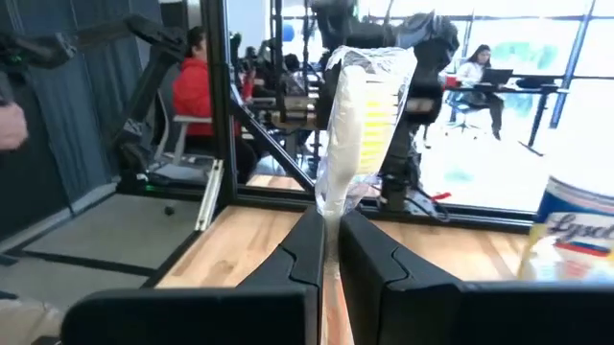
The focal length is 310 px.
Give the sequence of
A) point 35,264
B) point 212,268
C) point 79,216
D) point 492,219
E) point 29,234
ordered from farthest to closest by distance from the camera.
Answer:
1. point 79,216
2. point 29,234
3. point 35,264
4. point 492,219
5. point 212,268

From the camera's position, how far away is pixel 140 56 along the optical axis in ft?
9.92

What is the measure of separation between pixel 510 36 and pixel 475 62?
743mm

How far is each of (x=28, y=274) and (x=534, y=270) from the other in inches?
90.07

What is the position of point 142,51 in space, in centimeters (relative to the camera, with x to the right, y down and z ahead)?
(-158.5, -116.1, 302.5)

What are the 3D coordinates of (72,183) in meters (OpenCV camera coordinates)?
(-1.773, 0.103, 2.360)

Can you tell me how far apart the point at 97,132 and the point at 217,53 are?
8.330ft

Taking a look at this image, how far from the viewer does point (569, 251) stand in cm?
38.3

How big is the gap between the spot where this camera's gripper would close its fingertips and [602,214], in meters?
0.41

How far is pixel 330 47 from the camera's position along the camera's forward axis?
1.281 ft

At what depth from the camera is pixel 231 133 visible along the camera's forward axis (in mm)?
640

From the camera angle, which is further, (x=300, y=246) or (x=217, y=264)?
(x=217, y=264)

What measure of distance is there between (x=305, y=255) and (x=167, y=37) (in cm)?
72.4

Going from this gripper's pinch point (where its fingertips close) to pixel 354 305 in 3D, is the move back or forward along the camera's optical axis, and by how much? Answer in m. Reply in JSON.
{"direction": "back", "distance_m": 0.027}

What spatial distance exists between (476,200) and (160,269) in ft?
2.13

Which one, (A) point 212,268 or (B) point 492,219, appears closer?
(A) point 212,268

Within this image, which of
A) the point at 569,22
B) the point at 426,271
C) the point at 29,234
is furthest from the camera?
the point at 569,22

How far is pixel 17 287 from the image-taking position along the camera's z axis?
1621 mm

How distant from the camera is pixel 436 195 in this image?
67.1 cm

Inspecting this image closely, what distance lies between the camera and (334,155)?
0.10m

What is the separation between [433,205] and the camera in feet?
2.10

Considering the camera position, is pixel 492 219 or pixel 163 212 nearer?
pixel 492 219

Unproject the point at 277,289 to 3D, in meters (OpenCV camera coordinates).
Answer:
(-0.003, 0.014, 0.035)

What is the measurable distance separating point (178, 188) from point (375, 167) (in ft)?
2.35

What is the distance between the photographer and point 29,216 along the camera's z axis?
2.05 meters

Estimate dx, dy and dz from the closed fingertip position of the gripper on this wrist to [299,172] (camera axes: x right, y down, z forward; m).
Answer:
(-0.021, -0.013, 0.534)

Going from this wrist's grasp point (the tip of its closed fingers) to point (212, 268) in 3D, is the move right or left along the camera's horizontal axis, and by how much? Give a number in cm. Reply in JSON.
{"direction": "left", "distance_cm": 15.6}
